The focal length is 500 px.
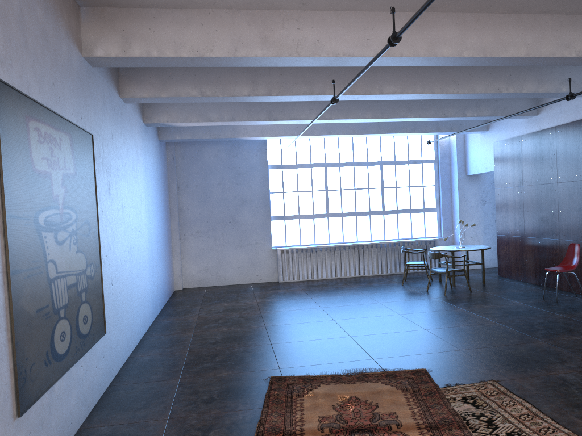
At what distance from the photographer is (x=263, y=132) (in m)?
11.2

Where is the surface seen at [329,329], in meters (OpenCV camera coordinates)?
(0.25, 1.49, 7.47)

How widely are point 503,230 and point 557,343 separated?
228 inches

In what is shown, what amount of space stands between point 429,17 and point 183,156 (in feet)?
26.7

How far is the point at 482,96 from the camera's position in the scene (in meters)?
8.03

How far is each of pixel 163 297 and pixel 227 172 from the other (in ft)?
12.5

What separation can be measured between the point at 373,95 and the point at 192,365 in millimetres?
4616

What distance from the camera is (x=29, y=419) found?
10.9 ft

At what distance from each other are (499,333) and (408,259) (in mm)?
5099

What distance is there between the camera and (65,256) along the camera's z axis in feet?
13.8

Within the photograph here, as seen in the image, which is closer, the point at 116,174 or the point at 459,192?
the point at 116,174

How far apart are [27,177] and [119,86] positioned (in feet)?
12.7

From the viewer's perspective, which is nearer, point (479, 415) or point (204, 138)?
point (479, 415)

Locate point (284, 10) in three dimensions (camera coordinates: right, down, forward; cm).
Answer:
(-31, -237, 546)

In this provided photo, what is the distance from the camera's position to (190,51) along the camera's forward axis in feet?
17.4

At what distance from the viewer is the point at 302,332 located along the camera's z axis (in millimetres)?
7351

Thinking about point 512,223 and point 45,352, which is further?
point 512,223

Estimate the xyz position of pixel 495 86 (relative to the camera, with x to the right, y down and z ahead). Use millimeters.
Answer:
(2862, -2235, 7857)

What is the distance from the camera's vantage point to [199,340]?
719cm

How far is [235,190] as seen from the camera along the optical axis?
12.7 metres

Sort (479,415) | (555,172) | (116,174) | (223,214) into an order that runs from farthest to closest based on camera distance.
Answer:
(223,214), (555,172), (116,174), (479,415)

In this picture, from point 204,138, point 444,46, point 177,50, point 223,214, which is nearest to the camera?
point 177,50

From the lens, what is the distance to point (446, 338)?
263 inches
